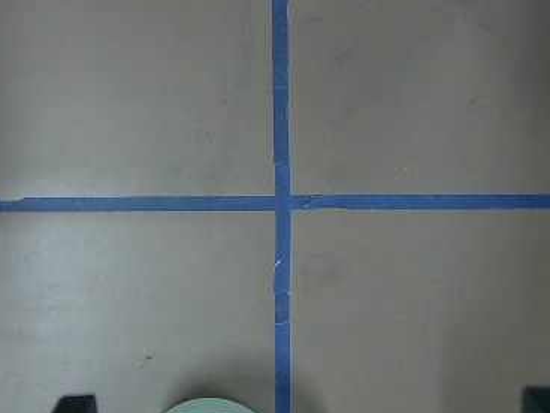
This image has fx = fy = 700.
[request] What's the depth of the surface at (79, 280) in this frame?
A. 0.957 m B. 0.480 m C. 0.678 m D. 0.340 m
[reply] B
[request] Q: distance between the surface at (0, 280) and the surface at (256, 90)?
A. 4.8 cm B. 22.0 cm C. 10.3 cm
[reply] B
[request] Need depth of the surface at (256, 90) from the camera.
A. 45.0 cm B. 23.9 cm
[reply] A
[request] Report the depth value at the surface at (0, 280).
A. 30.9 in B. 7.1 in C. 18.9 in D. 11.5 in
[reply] C
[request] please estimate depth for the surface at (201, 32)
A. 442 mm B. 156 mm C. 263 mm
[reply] A
